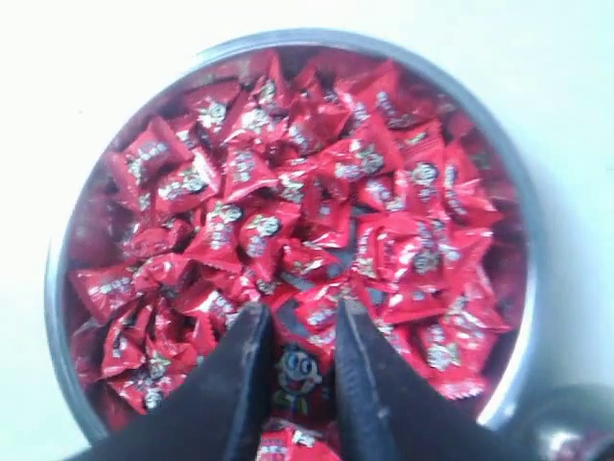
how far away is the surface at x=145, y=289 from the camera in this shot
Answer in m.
Roughly 0.228 m

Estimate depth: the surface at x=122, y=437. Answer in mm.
Roughly 63 mm

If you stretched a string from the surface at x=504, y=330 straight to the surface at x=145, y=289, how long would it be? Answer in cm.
Roughly 16.6 cm

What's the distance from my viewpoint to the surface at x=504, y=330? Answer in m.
Roughly 0.209 m

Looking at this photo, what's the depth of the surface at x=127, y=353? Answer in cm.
Roughly 22.6 cm

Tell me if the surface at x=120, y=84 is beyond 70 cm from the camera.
No

